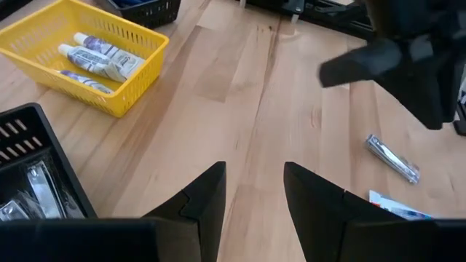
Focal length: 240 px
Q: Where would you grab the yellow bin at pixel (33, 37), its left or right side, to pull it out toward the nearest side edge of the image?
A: left
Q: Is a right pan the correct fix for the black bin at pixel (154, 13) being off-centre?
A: no
